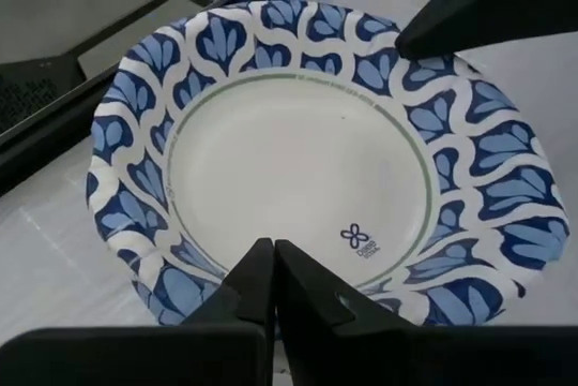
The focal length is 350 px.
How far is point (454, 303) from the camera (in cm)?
10.4
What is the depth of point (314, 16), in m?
0.192
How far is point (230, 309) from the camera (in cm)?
6.4
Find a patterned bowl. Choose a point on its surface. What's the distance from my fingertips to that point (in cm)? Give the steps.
Where the fingertips would meet: at (273, 256), depth ~ 11.0 cm
Patterned bowl: at (276, 133), depth ~ 19.1 cm
Forward = object depth - fingertip depth = 19.1 - 11.0 = 8.1 cm
Right of the fingertips ~ 0.9 cm
Down from the fingertips ~ -5.3 cm
Straight-line distance = sqrt(forward**2 + right**2 + down**2) = sqrt(8.1**2 + 0.9**2 + (-5.3)**2) = 9.7 cm
